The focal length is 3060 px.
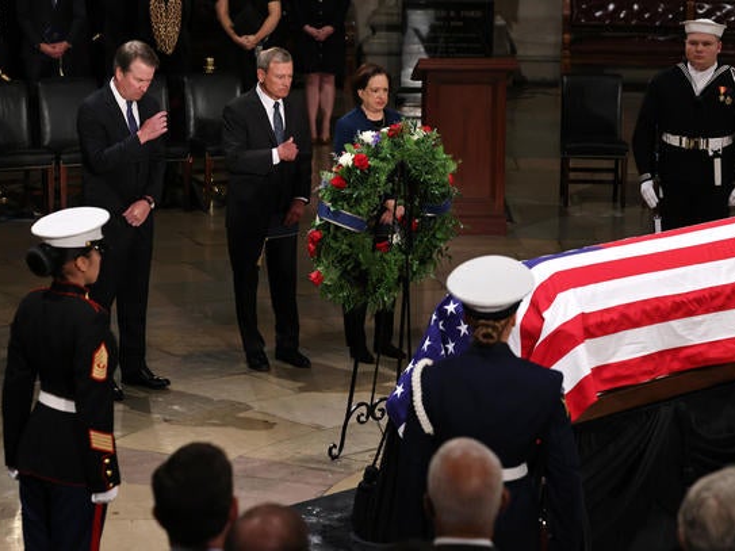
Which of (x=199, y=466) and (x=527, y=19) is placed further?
(x=527, y=19)

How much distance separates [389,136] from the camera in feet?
43.0

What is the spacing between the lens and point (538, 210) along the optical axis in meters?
23.5

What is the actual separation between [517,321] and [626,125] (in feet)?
64.1

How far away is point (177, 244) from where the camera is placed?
2110 cm

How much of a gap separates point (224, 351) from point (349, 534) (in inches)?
201

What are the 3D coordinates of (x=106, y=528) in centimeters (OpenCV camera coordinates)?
(-100, 97, 1172)

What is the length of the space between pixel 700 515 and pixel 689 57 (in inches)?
390

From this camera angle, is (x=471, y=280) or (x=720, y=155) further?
(x=720, y=155)

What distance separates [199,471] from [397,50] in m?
27.5

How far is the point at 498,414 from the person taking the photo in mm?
8279

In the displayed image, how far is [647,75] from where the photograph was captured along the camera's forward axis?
3526cm

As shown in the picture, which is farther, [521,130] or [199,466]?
[521,130]

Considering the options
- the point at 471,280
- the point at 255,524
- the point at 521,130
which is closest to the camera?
the point at 255,524

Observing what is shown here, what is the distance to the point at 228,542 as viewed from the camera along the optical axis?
651cm

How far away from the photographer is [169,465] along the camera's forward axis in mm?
6932

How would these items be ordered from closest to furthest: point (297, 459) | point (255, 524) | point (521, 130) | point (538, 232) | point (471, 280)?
point (255, 524)
point (471, 280)
point (297, 459)
point (538, 232)
point (521, 130)

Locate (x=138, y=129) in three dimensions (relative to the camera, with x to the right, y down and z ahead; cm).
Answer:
(-109, -70, 1459)

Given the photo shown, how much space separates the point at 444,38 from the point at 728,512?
27583 mm

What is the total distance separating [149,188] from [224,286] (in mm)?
4295

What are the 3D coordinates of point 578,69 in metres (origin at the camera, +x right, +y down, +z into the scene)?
(2.38, -2.32, 34.49)

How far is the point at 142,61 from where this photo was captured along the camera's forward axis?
14.1m

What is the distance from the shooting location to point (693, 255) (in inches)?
468
